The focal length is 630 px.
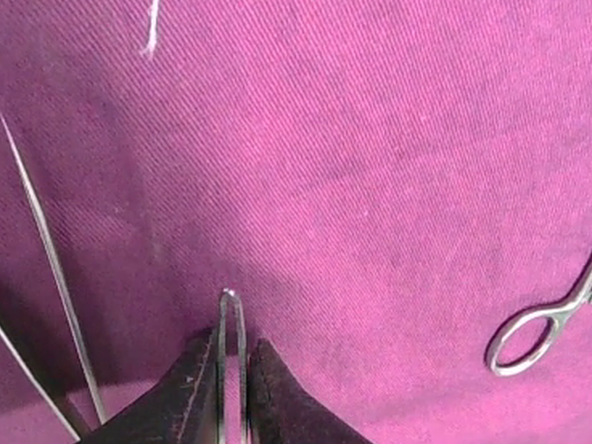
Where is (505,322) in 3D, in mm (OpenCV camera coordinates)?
(62, 30, 193)

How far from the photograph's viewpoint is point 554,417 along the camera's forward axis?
0.818 ft

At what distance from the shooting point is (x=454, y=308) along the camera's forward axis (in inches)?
6.95

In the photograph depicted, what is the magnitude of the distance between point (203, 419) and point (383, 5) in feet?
0.247

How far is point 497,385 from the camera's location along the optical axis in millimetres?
215

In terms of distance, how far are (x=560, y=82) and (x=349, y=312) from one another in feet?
0.229

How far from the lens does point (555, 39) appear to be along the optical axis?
13.3 cm

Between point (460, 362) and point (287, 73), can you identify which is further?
point (460, 362)

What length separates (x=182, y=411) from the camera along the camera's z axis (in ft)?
0.297

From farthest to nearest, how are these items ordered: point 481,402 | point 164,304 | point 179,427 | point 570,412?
point 570,412 > point 481,402 > point 164,304 > point 179,427

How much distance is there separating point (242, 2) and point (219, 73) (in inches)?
0.46

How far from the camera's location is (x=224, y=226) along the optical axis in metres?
0.125

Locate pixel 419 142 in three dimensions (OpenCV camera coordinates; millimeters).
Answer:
(25, -16, 134)

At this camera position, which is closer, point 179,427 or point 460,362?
point 179,427

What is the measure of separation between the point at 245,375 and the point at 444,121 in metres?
0.070

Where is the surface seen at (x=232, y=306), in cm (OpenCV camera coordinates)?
(-1.4, 1.9, 14.0)

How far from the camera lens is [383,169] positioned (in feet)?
0.444

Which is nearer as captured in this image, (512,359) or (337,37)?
(337,37)

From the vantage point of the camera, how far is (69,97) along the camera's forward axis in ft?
0.316

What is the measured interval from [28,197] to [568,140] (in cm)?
12.0

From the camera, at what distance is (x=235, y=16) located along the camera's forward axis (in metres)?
0.101

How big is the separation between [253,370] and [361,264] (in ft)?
0.129

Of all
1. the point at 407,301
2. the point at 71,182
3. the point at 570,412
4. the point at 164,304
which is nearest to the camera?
the point at 71,182
